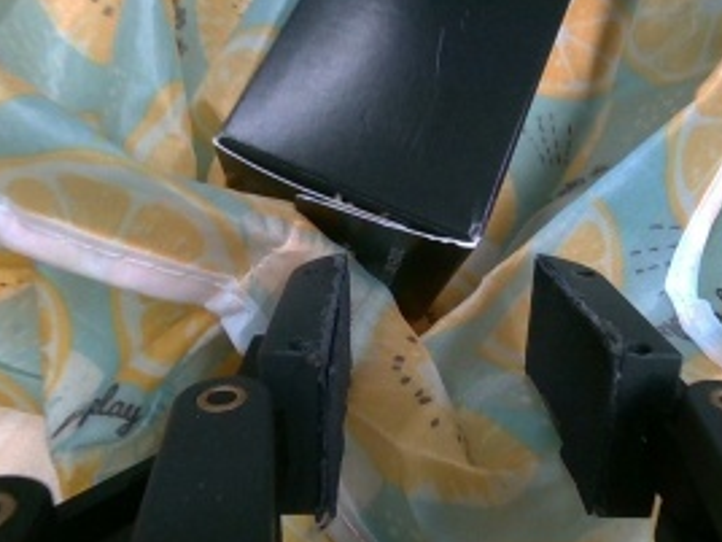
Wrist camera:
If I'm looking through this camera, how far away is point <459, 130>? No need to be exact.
0.10 m
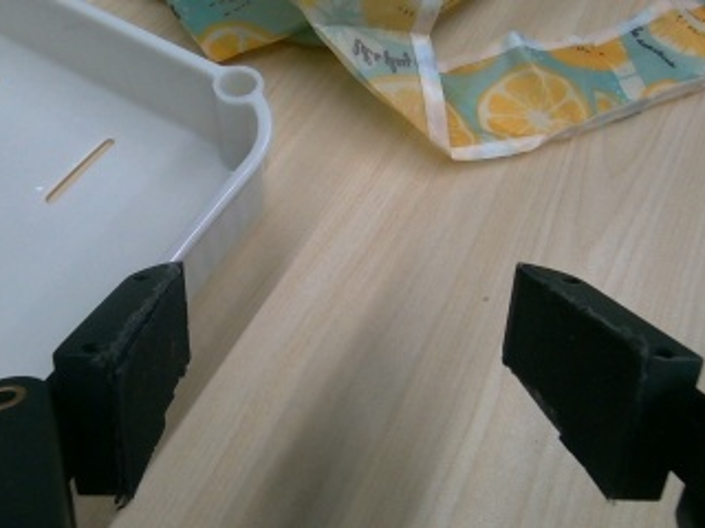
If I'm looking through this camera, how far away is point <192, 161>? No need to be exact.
0.18 m
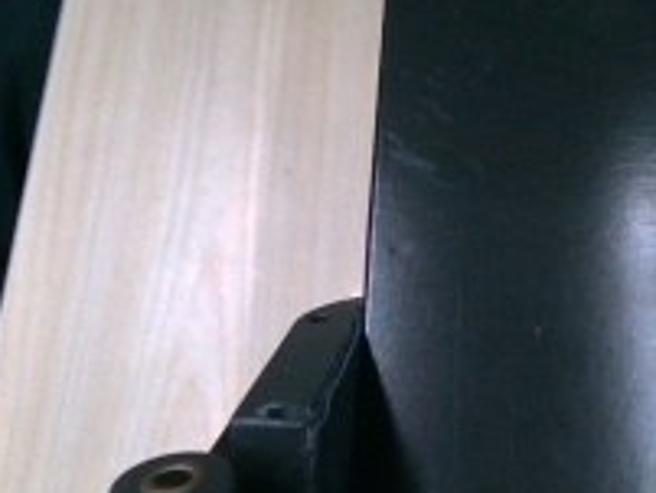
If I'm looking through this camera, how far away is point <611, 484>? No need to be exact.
0.08 m
